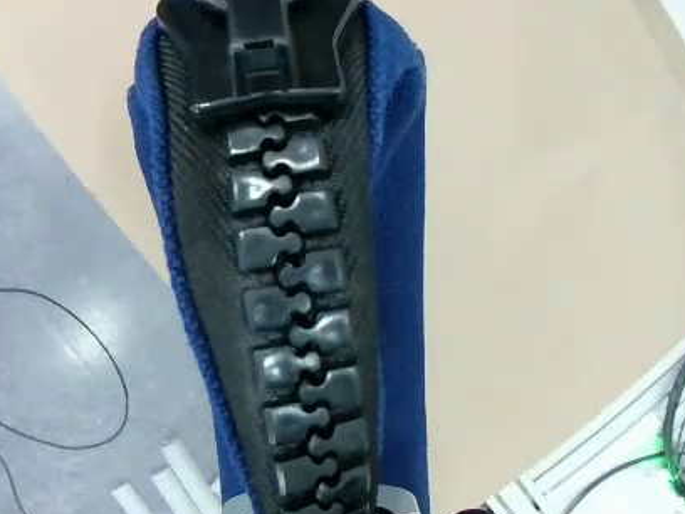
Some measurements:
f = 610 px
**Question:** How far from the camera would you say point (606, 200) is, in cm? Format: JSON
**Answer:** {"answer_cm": 46.3}

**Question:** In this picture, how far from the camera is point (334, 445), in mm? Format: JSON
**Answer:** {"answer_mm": 87}

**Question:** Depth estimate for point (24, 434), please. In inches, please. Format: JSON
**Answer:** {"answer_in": 53.9}

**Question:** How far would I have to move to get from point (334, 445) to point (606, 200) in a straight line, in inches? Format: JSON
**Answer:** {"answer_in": 17.4}

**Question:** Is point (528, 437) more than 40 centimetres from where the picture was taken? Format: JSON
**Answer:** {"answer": true}

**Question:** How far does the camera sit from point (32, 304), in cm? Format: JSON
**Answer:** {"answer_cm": 130.3}

